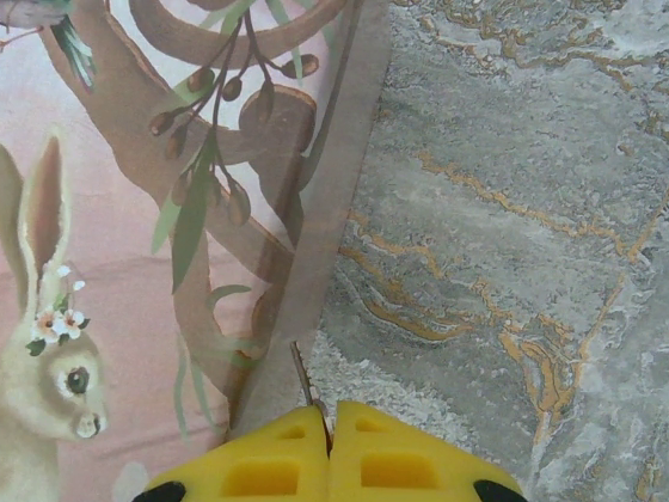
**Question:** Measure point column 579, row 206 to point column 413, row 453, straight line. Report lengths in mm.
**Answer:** about 113 millimeters

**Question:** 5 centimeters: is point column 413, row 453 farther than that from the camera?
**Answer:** yep

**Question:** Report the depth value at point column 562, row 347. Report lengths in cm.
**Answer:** about 14.8 centimeters

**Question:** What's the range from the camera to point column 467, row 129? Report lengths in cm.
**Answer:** about 15.7 centimeters

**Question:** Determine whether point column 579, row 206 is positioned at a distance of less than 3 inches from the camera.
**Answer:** nope

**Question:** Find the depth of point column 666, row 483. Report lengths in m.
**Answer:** about 0.141 meters

